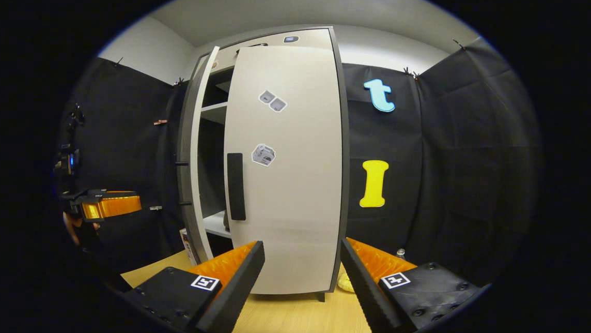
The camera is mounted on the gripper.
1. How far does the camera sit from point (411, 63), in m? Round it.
0.87
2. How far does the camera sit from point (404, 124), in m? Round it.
0.88
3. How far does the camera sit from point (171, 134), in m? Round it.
1.03
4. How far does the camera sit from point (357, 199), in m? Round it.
0.94
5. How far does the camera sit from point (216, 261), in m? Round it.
0.09
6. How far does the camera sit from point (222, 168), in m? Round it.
0.69
